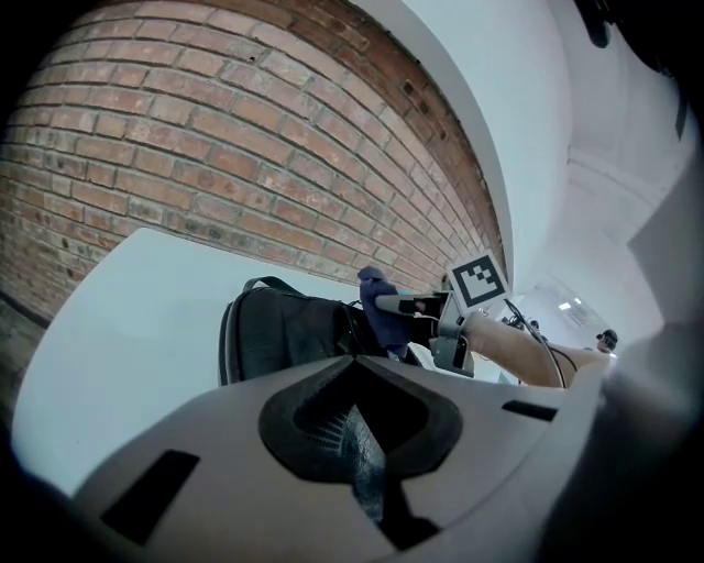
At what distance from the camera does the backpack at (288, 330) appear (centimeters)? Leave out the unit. 15.1
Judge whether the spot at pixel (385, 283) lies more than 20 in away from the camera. No.
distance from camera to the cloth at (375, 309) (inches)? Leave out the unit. 10.9
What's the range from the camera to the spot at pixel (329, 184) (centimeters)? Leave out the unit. 39.2
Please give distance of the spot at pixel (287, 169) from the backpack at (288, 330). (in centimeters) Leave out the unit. 36.6
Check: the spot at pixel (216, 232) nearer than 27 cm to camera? No.
